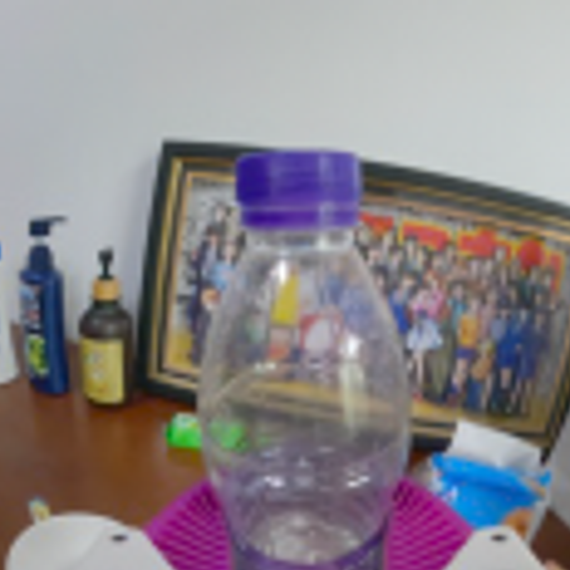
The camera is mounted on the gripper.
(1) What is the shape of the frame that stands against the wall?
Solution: The frame is rectangular.
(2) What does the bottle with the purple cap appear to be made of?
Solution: The bottle appears to be made of clear plastic.
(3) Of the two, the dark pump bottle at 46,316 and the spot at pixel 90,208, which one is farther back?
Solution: The spot at pixel 90,208 is farther.
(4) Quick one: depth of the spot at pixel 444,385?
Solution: That's 0.501 m.
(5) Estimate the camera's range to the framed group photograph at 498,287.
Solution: I'd say 0.489 m.
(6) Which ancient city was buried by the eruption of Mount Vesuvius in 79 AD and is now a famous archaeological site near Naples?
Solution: The ancient city was Pompeii.
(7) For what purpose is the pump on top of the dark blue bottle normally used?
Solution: Dispensing liquid
